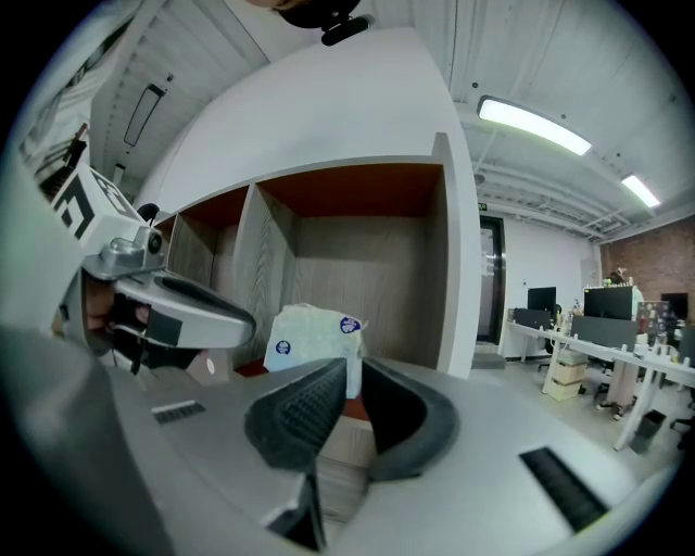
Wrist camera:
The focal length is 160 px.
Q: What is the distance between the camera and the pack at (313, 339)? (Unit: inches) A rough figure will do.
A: 8 in
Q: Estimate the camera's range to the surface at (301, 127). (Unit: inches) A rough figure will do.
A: 14 in
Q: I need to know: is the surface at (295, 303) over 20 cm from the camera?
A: yes
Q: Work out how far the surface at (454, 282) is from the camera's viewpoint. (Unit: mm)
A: 123 mm
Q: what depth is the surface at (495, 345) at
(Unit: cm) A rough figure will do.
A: 221 cm
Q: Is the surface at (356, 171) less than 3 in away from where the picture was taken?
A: no
